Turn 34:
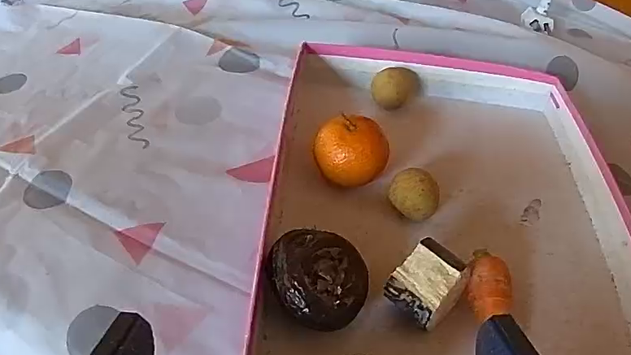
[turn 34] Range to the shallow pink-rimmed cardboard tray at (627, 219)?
23.2 cm.
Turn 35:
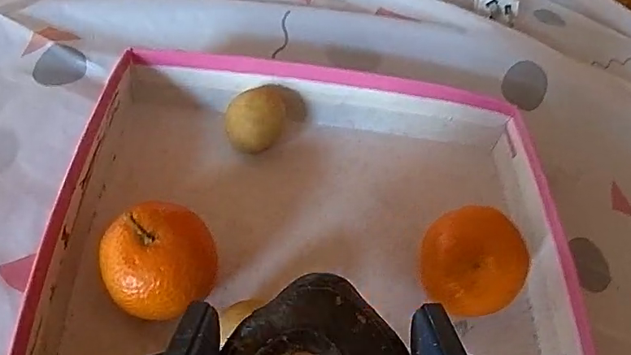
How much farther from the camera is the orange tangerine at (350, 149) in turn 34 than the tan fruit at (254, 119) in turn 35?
4.4 cm.
